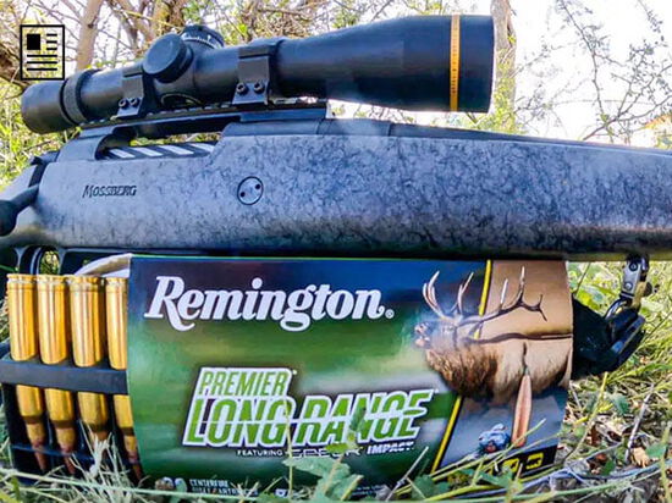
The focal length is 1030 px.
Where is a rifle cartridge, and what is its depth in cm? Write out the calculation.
Pixel: (55, 355)
Endpoints: (48, 275), (70, 470)
Span in the image = √((70 − 48)² + (470 − 275)²) = 196 px
True span ≈ 9.3 cm
Distance = focal length × true span ÷ span in the image = 1030 × 9.3 ÷ 196 = 48.9 cm
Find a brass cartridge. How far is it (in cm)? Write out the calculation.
Pixel: (120, 358)
Endpoints: (113, 277), (139, 475)
Span in the image = √((139 − 113)² + (475 − 277)²) = 200 px
True span ≈ 9.2 cm
Distance = focal length × true span ÷ span in the image = 1030 × 9.2 ÷ 200 = 47.4 cm
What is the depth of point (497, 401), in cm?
45.6
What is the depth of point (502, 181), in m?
0.451
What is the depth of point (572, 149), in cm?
45.3
